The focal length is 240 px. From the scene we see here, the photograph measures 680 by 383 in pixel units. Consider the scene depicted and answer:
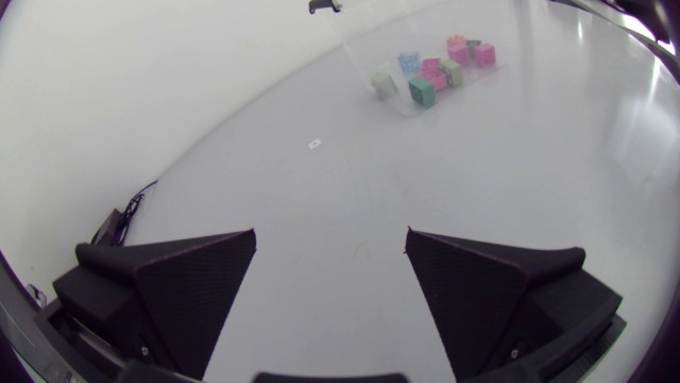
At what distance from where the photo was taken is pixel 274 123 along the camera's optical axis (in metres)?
0.466

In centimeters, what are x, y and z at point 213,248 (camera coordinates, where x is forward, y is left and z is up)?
(6.9, 3.8, -2.4)

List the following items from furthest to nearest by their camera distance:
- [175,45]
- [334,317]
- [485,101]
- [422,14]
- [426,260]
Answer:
[175,45] > [485,101] > [422,14] > [334,317] > [426,260]

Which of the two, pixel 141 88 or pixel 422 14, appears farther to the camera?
pixel 141 88

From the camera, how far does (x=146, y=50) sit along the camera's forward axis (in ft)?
1.441

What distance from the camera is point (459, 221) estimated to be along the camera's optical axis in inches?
7.28

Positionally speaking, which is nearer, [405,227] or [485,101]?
[405,227]

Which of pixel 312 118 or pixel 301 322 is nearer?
pixel 301 322

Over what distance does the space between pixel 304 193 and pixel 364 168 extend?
8.0cm

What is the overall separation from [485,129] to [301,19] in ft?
1.880

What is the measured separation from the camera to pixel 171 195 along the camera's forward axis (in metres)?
0.497

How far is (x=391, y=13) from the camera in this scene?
7.70 inches

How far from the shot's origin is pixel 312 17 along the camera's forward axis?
58.3cm

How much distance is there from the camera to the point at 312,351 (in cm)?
16.1

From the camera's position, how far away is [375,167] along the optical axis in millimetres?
271

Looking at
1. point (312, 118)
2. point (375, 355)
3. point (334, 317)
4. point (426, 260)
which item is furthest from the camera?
point (312, 118)

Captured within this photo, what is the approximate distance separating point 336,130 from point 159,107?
0.538 meters

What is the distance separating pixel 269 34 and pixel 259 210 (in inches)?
19.86

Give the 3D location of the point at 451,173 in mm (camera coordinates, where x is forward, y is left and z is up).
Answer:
(220, -121, 0)

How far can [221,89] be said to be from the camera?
59.7 centimetres

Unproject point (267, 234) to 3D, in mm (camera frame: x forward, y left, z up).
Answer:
(275, 75, -73)

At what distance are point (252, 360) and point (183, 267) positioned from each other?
0.644ft

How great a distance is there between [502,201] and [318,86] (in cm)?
43.0
